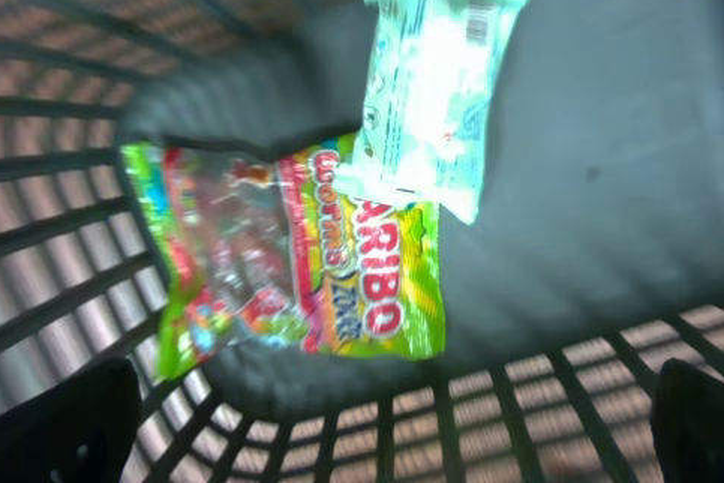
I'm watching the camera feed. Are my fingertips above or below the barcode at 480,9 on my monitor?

below

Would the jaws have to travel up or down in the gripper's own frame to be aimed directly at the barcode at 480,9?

up

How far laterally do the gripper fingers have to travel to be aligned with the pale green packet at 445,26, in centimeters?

right: 2.9 cm

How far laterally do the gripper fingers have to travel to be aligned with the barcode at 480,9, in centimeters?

right: 4.7 cm

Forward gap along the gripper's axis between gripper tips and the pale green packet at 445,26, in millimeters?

193 mm

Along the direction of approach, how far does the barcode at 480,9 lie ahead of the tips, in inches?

7.8 in

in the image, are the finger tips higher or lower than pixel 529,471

higher

